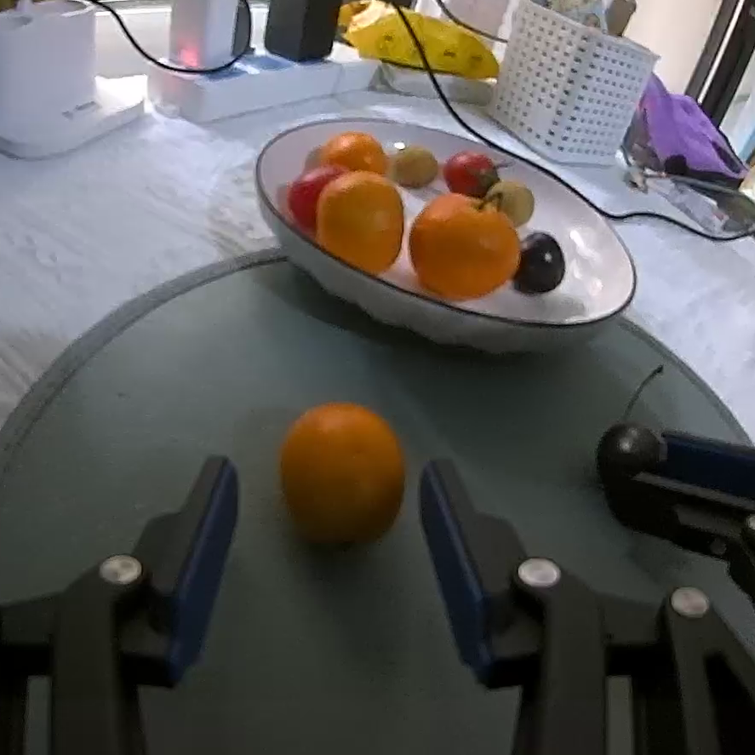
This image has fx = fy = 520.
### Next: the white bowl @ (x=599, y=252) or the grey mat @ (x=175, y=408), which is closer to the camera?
The grey mat

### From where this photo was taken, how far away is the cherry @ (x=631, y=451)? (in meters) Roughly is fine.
Approximately 0.15 m

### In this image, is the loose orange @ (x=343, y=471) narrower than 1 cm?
Nope

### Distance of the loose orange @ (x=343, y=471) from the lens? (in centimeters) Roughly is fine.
Approximately 12 cm

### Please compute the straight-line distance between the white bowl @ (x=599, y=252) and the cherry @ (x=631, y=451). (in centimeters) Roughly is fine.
Approximately 12 cm

